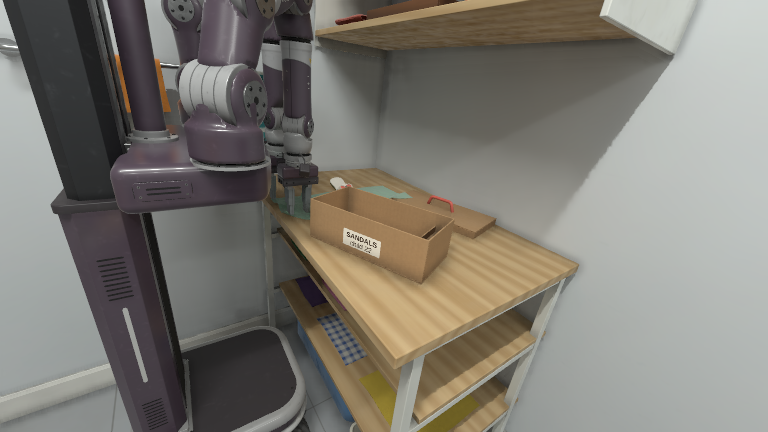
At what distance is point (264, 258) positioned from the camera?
1310mm

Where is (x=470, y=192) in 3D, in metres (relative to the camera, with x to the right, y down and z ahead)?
(0.292, -0.079, 1.010)

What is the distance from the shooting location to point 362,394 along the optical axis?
917 millimetres

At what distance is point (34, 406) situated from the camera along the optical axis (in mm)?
1016

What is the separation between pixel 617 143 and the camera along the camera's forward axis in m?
0.661

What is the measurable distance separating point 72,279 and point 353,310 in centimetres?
103.5

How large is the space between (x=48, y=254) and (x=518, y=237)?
1.400m

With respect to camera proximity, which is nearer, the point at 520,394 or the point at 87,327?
the point at 520,394

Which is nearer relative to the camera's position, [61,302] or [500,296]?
[500,296]

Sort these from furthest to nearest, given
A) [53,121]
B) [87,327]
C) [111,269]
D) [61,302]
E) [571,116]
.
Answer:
[87,327] > [61,302] > [571,116] > [111,269] > [53,121]

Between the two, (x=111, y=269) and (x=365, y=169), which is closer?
(x=111, y=269)

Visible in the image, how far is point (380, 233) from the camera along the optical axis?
0.621 metres

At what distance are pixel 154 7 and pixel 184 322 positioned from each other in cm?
109.5

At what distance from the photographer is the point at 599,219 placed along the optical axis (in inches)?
27.97

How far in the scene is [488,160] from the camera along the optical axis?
935mm

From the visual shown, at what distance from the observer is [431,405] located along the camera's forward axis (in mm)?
614

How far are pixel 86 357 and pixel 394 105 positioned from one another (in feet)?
4.865

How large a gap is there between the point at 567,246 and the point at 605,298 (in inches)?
5.68

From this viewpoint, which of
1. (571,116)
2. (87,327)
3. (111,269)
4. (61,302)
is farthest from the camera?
(87,327)

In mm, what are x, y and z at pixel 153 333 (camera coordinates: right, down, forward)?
(-499, 254, 648)

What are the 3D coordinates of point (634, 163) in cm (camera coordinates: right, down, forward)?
(53.7, -11.3, 64.2)

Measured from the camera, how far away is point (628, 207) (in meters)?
0.661

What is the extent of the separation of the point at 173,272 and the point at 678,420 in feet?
4.969
